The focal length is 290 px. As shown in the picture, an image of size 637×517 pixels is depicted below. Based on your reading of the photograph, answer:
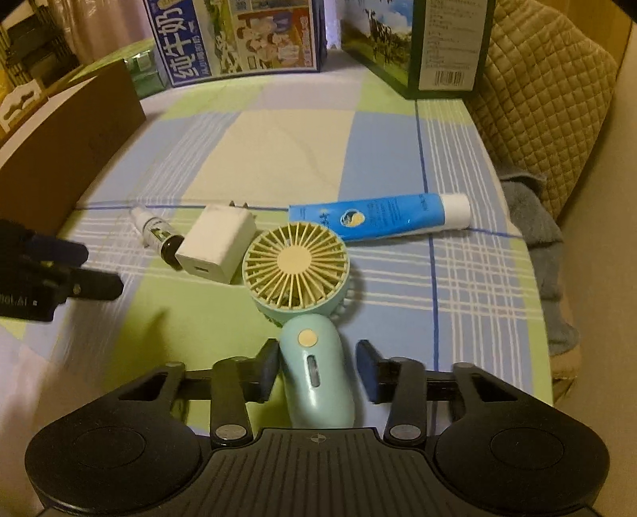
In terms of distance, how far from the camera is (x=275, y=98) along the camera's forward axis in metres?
0.350

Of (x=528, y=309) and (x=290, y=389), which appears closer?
(x=290, y=389)

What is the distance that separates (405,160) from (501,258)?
131 millimetres

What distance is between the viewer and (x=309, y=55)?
0.364m

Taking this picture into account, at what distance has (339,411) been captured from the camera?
4.39 inches

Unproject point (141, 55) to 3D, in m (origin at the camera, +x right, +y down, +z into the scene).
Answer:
(-0.312, -0.392, 0.349)

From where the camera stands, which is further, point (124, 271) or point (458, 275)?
point (124, 271)

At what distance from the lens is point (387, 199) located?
22.3cm

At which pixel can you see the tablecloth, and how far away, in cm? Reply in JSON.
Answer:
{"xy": [278, 151], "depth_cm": 28.2}

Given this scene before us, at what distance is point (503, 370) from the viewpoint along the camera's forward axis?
0.157 meters

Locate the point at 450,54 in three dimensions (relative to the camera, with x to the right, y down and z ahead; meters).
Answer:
(0.169, -0.281, 0.273)

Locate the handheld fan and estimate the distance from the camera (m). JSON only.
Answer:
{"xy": [304, 294], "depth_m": 0.145}

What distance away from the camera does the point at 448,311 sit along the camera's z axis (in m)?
0.183

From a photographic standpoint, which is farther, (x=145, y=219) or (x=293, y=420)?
(x=145, y=219)

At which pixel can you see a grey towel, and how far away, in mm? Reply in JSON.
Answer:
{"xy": [546, 247], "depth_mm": 462}

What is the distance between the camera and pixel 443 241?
0.213 m

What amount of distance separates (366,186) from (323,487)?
23.8cm

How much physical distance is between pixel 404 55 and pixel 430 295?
301mm

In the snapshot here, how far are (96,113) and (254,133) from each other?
229mm

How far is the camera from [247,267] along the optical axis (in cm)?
15.2
